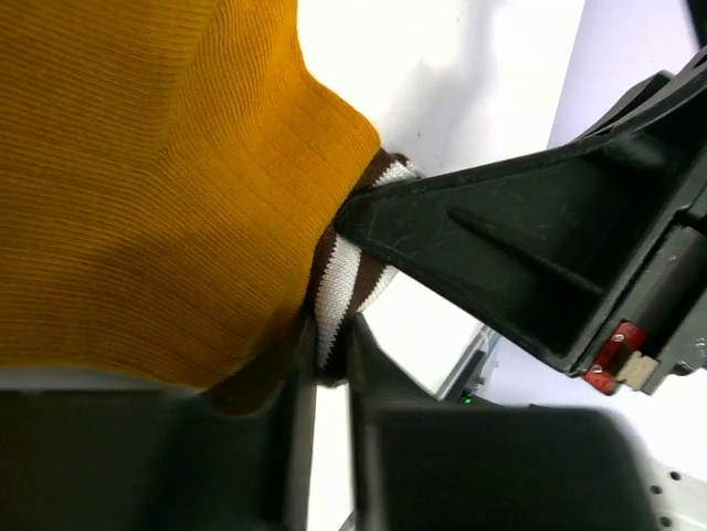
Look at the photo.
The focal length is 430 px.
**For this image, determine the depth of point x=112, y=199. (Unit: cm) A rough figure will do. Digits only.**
8

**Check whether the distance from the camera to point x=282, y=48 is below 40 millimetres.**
nope

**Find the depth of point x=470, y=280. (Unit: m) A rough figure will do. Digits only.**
0.13

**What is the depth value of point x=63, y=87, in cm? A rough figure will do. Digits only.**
7

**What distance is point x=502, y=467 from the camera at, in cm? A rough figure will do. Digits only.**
3

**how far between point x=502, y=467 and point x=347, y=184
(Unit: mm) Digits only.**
109

